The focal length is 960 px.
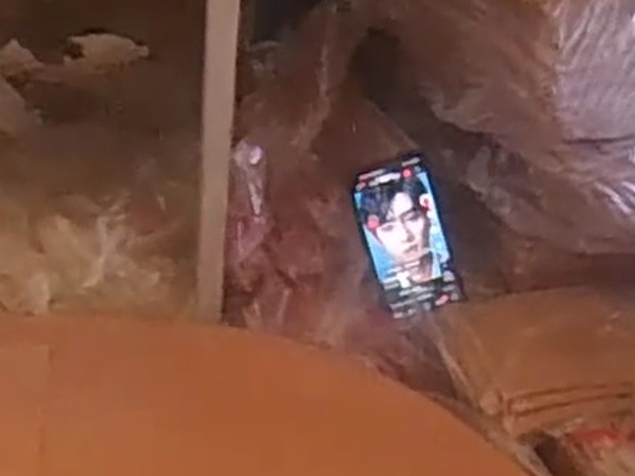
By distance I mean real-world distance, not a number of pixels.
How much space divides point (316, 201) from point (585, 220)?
0.784ft

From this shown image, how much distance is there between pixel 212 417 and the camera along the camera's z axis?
730mm

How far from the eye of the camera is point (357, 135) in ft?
2.902

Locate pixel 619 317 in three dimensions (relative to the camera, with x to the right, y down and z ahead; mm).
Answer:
(261, 69, 832)

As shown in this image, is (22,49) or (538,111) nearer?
(538,111)

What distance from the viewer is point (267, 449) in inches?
27.76

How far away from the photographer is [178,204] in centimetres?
93.7

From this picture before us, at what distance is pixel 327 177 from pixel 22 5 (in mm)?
465

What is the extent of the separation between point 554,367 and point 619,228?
13.7 cm

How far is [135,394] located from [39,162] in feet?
1.081

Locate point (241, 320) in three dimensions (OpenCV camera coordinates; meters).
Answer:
(-0.067, 0.073, 0.848)

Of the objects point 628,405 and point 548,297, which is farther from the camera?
point 548,297

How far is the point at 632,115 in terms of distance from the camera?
0.804 metres

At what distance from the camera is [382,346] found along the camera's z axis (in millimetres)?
829

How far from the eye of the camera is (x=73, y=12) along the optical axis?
1.125 m

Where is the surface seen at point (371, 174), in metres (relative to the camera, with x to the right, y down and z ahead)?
(0.048, -0.056, 0.855)

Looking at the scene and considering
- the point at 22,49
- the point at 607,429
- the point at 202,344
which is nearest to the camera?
the point at 607,429

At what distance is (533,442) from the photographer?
0.743 m

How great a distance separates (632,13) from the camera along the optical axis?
30.00 inches

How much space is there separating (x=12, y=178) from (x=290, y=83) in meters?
0.295

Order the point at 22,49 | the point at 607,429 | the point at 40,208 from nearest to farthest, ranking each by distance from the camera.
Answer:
the point at 607,429 → the point at 40,208 → the point at 22,49

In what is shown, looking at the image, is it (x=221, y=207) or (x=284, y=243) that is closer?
(x=221, y=207)

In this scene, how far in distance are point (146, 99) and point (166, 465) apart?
0.581 m
